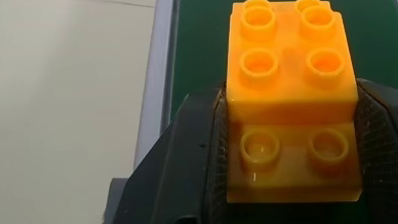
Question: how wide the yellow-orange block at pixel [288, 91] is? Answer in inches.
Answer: about 1.2 in

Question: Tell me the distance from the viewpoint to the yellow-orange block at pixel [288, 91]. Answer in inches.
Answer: about 3.8 in

